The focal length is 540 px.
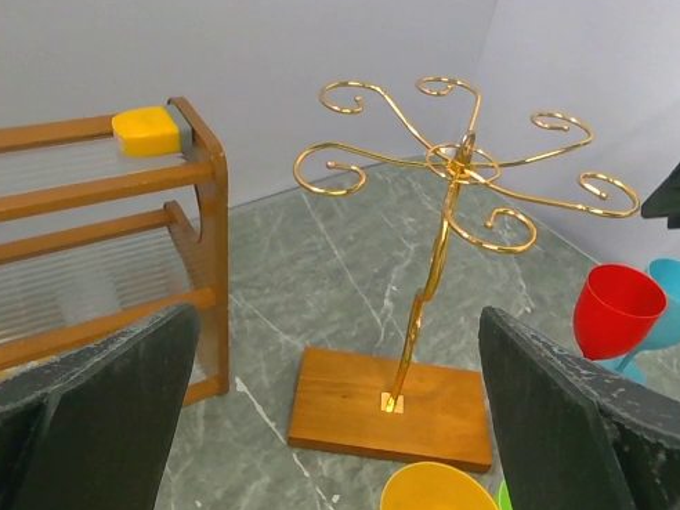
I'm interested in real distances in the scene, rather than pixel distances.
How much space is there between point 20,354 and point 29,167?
148 mm

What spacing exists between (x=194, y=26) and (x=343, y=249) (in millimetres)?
360

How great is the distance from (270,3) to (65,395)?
2.323 ft

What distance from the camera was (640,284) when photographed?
585 mm

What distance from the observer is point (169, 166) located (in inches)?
15.77

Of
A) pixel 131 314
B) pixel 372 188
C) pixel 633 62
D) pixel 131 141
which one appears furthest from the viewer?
pixel 372 188

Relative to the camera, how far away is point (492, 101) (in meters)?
1.009

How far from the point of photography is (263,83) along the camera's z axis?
77.0 cm

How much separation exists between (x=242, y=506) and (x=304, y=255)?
372mm

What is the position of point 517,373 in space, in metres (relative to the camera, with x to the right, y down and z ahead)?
(0.039, 0.026, 0.118)

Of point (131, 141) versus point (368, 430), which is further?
point (368, 430)

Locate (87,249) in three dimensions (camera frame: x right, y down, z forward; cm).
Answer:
(-24.2, -0.5, 52.6)

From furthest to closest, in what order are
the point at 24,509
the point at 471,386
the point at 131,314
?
the point at 471,386
the point at 131,314
the point at 24,509

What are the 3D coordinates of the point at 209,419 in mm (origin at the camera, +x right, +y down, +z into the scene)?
(-137, 173, 573)

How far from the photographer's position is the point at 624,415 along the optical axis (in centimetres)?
7.8

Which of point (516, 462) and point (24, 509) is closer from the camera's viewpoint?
point (24, 509)

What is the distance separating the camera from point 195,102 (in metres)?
0.728

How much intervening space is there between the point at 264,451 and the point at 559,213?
2.251ft

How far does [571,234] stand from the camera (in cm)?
95.9

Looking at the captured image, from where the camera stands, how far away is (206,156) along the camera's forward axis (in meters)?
0.403

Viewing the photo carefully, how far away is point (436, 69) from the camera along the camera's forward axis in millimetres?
955

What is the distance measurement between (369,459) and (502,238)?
0.473 meters

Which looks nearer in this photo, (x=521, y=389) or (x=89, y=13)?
(x=521, y=389)
